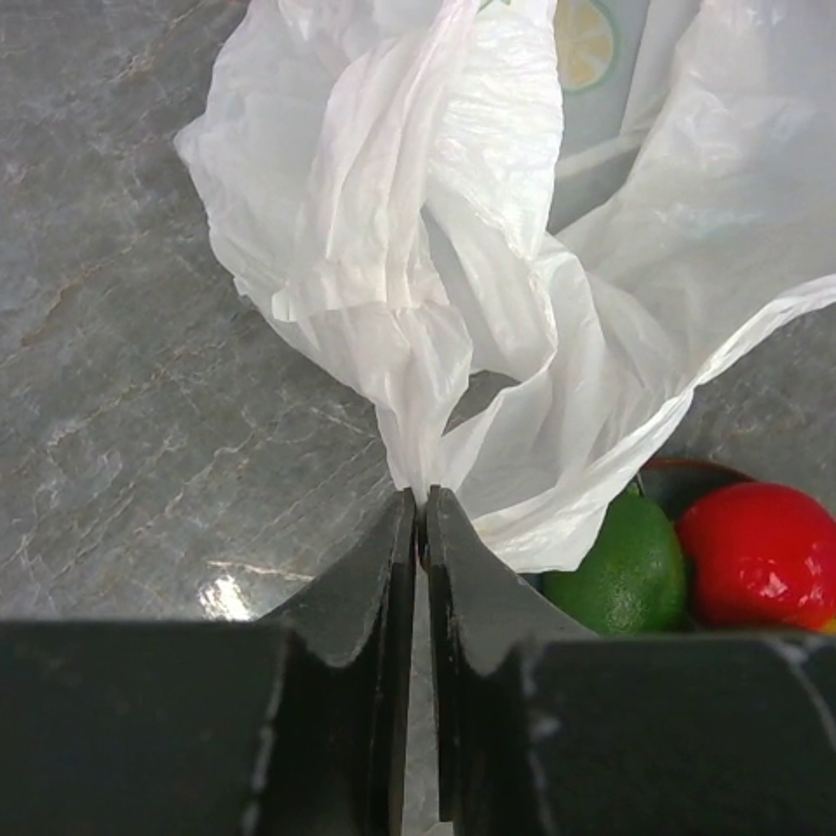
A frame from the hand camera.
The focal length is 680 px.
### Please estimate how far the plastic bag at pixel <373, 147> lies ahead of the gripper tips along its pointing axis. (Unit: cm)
9.0

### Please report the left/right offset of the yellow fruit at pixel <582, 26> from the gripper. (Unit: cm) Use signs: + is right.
9.2

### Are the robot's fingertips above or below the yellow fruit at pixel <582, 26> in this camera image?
Below.

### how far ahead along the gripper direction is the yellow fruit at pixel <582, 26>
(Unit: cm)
34.5

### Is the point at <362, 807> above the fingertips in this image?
No.

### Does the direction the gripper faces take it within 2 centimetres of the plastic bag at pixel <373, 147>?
No.

